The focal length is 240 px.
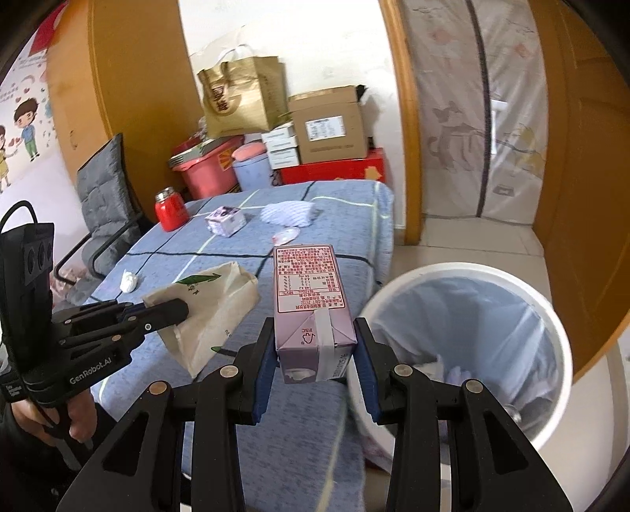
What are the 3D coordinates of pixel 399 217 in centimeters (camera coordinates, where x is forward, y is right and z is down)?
(105.8, 39.9, -21.8)

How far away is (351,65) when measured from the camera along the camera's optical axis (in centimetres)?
69.0

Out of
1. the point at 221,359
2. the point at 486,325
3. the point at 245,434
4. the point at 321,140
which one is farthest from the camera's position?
the point at 321,140

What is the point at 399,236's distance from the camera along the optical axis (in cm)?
112.0

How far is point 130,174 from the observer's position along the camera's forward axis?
2.285ft

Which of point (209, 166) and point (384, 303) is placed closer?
point (384, 303)

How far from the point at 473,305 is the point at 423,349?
95 mm

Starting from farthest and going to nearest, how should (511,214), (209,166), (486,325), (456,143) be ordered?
(511,214) → (456,143) → (209,166) → (486,325)

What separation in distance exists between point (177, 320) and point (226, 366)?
106mm

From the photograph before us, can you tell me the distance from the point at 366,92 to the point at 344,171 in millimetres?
349

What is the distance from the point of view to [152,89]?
0.668 meters

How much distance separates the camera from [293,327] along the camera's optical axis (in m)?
0.108

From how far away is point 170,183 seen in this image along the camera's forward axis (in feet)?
2.943

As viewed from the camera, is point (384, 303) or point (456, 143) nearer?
point (384, 303)

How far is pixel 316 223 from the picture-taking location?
388mm

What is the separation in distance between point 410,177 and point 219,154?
812mm

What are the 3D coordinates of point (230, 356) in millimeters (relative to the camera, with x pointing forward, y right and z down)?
(228, -85, 95)

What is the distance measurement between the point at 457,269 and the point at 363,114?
818 millimetres

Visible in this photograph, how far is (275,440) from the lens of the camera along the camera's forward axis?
0.510 feet

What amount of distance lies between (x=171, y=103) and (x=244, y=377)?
1.233m

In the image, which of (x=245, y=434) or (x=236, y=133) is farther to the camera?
(x=236, y=133)

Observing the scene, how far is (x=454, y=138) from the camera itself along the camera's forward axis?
0.942 m

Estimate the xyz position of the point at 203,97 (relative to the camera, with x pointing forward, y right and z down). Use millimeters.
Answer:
(699, -422, -645)
